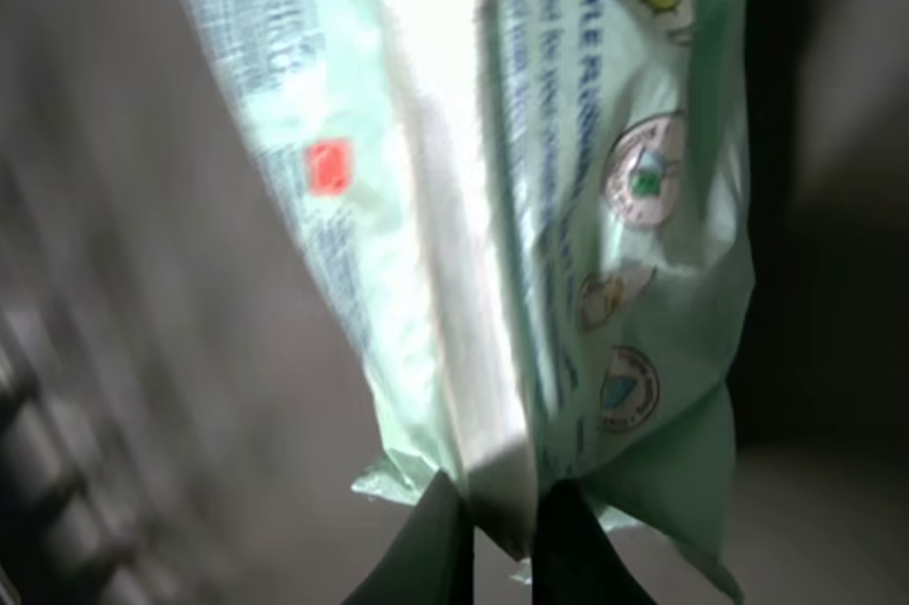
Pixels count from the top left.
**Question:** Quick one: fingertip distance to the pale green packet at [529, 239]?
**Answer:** 4.9 cm.

